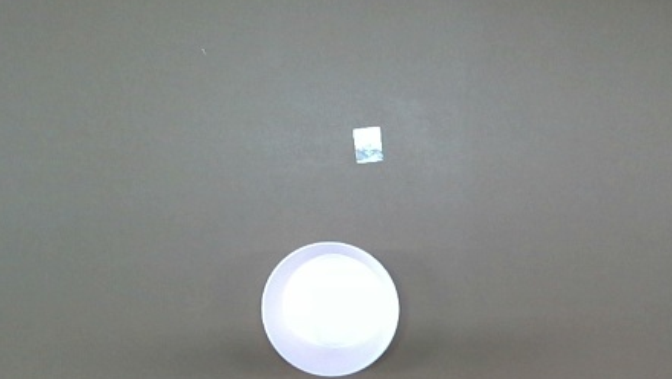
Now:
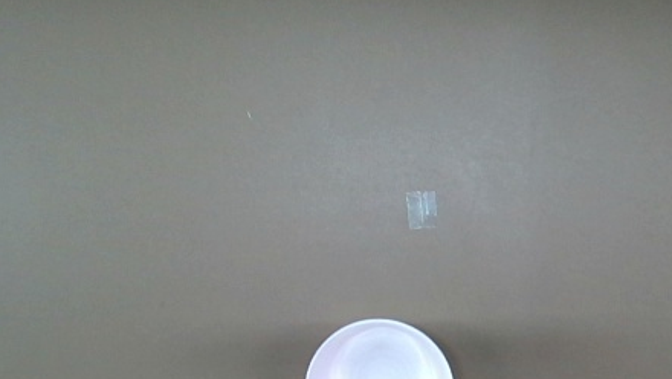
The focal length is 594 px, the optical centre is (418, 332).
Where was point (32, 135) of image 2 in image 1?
out of view
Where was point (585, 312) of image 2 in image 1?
[516, 240]
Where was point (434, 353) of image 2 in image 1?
[381, 275]
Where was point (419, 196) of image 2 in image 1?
[365, 131]
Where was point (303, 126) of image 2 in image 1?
[256, 63]
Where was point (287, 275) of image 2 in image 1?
[243, 204]
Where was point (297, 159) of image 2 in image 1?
[251, 95]
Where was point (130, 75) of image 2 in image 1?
[87, 8]
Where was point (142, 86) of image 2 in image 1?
[100, 19]
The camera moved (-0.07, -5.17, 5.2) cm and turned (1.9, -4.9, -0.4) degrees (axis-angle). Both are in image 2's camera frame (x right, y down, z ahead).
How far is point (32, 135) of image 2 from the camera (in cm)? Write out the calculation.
In image 1: out of view, so can't triangulate
Depth by eye ≈ 48.9 cm
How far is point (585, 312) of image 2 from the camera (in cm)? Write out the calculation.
In image 1: (516, 240)
Lens distortion: small
Without the rotation = (516, 240) rotated by (-1.9, 4.9, 0.4) degrees = (569, 259)
Shift in y = 259 − 312 = -53 px
Pixels from centre = 259 − 332 = -73 px
Depth = (focal length × move down − pixels from centre × move ahead) / shift = (594 × (-5.17) − (-73) × 5.2) / (-53) = (-3070.98 − (-379.6)) / (-53) = -2691.38 / (-53) = 50.8 cm
